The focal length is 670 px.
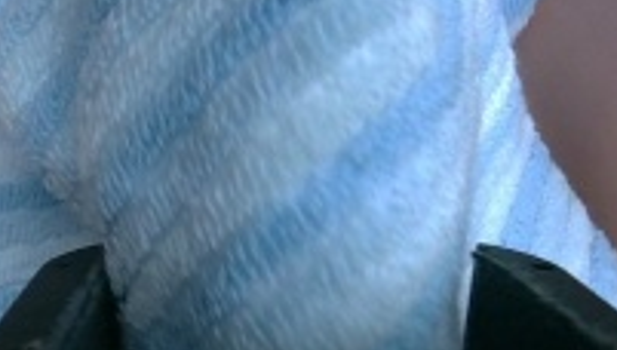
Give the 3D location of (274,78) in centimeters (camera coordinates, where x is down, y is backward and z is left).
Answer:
(-1.1, -7.6, 0.4)

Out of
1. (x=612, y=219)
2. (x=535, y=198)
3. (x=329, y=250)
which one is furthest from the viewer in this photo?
(x=612, y=219)

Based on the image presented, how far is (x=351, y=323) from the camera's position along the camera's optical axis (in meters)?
0.074

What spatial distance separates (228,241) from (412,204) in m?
0.021

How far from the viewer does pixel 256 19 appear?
7.8 centimetres

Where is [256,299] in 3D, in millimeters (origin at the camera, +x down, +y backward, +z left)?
(14, -74, 6)

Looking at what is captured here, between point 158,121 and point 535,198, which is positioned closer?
point 158,121

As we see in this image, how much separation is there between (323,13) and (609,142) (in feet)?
0.305

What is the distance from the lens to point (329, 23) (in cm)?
7.8

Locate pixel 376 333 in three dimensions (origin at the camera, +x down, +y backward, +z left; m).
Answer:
(0.018, -0.074, -0.007)

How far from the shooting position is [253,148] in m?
0.075

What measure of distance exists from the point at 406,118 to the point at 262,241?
0.071 feet

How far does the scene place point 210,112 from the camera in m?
0.077

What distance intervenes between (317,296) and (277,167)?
15mm

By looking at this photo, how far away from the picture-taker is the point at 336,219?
7.5cm

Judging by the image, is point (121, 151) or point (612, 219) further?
point (612, 219)

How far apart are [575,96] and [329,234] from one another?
9.9 centimetres

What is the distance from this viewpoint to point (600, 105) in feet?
0.484

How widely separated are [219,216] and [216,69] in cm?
1.7

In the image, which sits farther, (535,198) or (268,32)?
(535,198)

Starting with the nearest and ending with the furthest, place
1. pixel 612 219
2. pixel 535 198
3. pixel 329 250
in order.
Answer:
1. pixel 329 250
2. pixel 535 198
3. pixel 612 219

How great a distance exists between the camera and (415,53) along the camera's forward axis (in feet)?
0.261

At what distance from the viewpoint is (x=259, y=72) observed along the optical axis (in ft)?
0.252
